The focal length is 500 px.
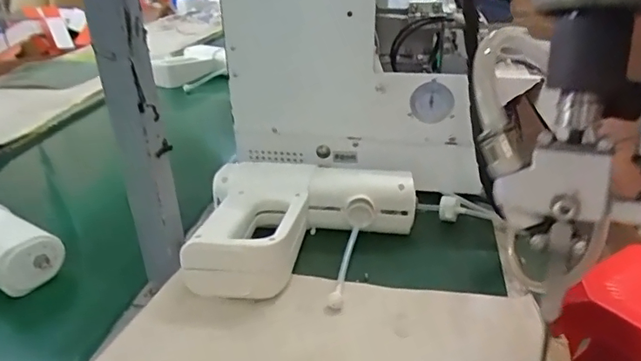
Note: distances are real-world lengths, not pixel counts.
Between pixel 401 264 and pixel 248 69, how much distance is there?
0.262 meters

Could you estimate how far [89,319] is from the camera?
19.95 inches

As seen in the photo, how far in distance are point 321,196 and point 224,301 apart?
5.77 inches

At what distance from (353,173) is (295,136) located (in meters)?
0.102

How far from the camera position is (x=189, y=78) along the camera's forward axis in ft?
3.515

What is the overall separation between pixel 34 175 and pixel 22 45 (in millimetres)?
1042

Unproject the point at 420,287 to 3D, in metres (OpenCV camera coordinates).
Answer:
(0.088, 0.094, 0.441)

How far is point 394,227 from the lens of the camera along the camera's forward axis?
51.5 cm

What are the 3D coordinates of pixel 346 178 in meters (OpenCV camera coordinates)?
(0.026, -0.002, 0.513)

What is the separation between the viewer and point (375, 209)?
505 mm

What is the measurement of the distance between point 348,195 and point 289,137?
0.409ft

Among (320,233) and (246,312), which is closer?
(246,312)

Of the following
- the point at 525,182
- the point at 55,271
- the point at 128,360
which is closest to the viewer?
the point at 525,182

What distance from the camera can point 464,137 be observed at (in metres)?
0.544

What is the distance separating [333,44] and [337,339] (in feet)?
0.967

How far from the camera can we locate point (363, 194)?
500 mm

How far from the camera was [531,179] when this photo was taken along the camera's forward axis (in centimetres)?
17.3

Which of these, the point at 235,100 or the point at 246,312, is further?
the point at 235,100

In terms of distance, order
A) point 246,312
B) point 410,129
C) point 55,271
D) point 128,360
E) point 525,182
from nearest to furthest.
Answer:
1. point 525,182
2. point 128,360
3. point 246,312
4. point 55,271
5. point 410,129

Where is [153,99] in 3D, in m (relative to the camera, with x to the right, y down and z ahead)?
(-0.343, -0.166, 1.029)

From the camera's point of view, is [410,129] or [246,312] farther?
[410,129]

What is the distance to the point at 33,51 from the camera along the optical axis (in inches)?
74.97

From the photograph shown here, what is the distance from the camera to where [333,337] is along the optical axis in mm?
389
